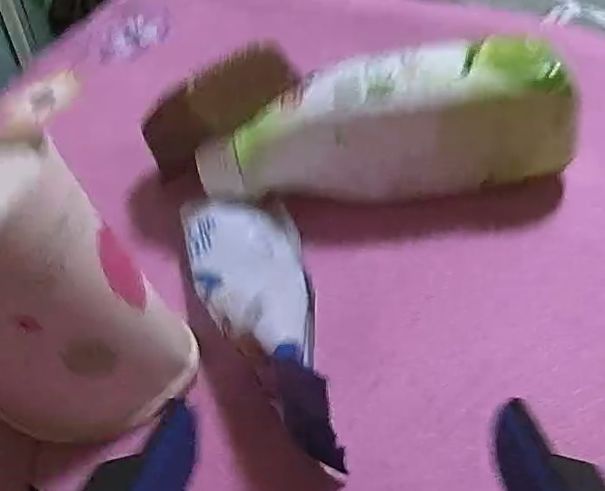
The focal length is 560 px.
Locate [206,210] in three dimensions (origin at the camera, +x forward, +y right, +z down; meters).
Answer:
(0.215, -0.037, -0.014)

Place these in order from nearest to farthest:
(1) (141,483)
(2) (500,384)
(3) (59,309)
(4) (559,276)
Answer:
(1) (141,483) → (3) (59,309) → (2) (500,384) → (4) (559,276)

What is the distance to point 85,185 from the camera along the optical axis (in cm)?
26.9

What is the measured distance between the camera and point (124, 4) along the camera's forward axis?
44.6cm

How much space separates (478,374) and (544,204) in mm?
84

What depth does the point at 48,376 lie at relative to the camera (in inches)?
5.53

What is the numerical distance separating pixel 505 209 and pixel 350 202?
6.2cm

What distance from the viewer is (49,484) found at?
0.153m

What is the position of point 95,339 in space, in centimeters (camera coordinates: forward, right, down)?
(14.2, -5.6, 2.5)

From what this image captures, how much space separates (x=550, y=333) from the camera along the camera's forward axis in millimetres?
166

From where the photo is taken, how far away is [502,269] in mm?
188

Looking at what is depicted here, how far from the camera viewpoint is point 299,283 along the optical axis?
17.3 cm

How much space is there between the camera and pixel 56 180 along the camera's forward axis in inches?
5.05

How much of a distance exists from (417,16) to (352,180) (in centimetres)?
16.7

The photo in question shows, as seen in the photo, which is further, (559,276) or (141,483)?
(559,276)

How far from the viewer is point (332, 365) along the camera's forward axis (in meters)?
0.172

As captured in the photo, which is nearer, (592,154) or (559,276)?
(559,276)

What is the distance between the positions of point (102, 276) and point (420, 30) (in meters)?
0.249

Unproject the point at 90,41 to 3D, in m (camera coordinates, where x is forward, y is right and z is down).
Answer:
(0.412, -0.175, -0.167)

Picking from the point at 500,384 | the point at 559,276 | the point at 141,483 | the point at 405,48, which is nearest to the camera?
the point at 141,483

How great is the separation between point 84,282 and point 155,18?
337 mm

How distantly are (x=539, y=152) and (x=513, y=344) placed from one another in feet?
0.252

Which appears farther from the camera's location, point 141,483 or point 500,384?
point 500,384
